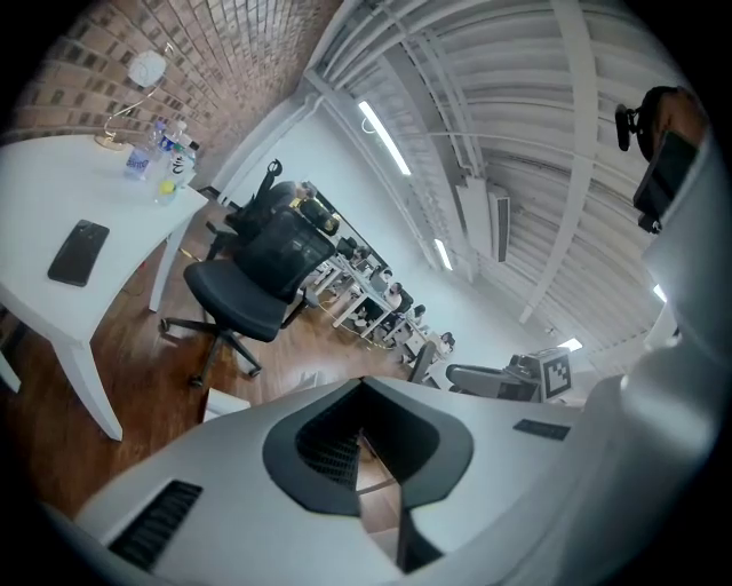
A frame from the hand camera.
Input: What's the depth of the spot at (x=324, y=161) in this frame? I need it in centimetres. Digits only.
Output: 294.2
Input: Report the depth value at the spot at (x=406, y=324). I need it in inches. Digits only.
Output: 146.1
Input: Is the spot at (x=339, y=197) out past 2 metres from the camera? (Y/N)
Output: Y
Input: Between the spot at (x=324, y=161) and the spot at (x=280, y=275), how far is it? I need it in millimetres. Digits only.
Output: 3039
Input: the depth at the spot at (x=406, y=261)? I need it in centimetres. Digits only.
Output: 553.7
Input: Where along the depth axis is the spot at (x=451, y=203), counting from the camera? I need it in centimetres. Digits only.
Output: 250.4
